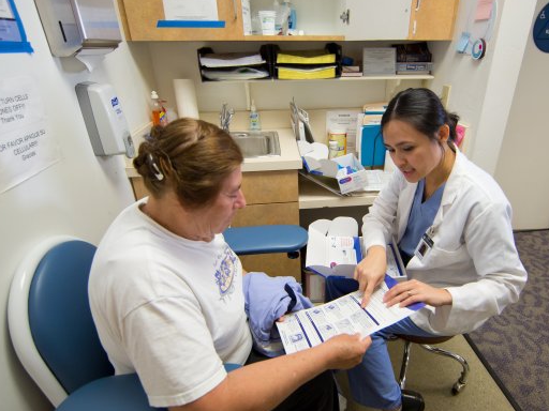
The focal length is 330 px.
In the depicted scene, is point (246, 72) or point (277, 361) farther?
point (246, 72)

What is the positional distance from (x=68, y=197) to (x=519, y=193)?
2.86m

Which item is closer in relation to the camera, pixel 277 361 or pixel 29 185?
pixel 277 361

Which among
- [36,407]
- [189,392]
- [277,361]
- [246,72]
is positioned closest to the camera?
[189,392]

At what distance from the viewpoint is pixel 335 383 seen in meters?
0.99

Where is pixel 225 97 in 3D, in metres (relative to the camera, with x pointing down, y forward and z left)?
(-0.67, 2.17, 0.28)

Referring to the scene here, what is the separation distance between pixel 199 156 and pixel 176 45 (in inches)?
63.2

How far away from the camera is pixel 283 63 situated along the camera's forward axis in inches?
73.8

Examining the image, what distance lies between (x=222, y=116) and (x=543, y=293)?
7.34ft

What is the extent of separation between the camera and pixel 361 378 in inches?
42.9

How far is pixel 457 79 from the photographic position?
5.48 feet

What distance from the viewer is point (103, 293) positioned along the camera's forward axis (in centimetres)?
69

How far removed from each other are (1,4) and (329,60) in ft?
4.61

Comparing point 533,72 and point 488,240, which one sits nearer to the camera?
point 488,240

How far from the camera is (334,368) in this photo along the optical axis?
2.69 ft

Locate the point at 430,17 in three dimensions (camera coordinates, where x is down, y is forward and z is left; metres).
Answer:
(-0.94, 1.62, -0.79)

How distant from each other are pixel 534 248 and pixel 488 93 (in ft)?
5.24

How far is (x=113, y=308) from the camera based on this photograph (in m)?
0.68

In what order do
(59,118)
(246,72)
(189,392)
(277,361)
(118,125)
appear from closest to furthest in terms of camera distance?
(189,392), (277,361), (59,118), (118,125), (246,72)

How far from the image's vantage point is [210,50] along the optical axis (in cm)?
197

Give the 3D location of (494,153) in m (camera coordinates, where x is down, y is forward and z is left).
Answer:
(-0.26, 1.56, -1.11)

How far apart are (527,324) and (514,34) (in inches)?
59.1

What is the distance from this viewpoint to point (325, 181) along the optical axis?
5.84 feet
